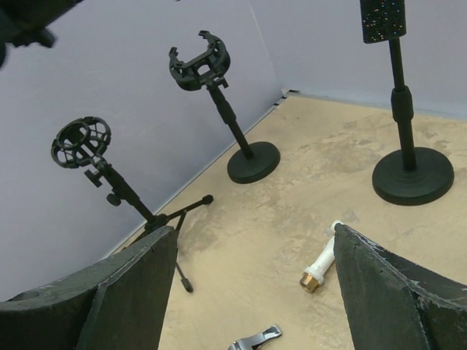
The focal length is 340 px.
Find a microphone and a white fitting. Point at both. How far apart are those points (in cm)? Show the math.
Microphone: at (388, 25), depth: about 30.8 cm
White fitting: at (323, 261), depth: about 43.2 cm
Gap in the image plane: about 24.4 cm
Depth gap = 43.2 - 30.8 = 12.4 cm
Total distance = sqrt(gap in the image plane^2 + depth gap^2) = sqrt(24.4^2 + 12.4^2) = 27.4 cm
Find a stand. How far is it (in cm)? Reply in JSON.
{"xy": [80, 143], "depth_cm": 50.2}
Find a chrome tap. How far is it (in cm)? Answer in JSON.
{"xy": [243, 347], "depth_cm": 38.6}
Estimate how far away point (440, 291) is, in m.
0.075
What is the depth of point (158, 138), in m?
0.716
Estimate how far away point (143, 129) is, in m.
0.689
